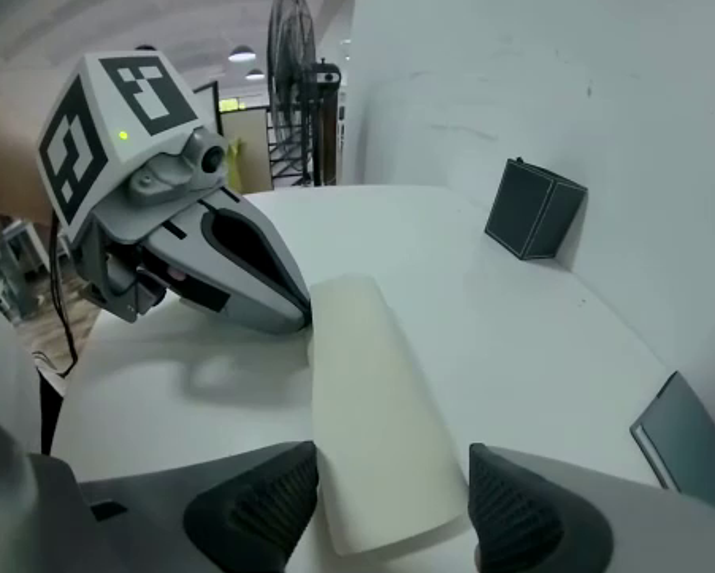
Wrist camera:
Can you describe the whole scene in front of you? A white table holds a pale, off-white block-like object, with a dark box and another dark grey item over to the right near a white wall. On the left, another grey gripper with black-and-white square markers on its white housing reaches toward the pale object. A tall fan and some ceiling lights can be seen in the room behind.
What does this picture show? It shows your gripper's two dark fingertips at a long, pale object on a white table, with a second, marker-covered gripper at its far end.
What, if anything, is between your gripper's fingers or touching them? A long, off-white block-like object is between your fingers.
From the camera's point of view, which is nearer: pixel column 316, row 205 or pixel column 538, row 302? pixel column 538, row 302
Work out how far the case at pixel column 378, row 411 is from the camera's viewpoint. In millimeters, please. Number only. 97
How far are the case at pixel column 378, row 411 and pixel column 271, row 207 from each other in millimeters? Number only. 426
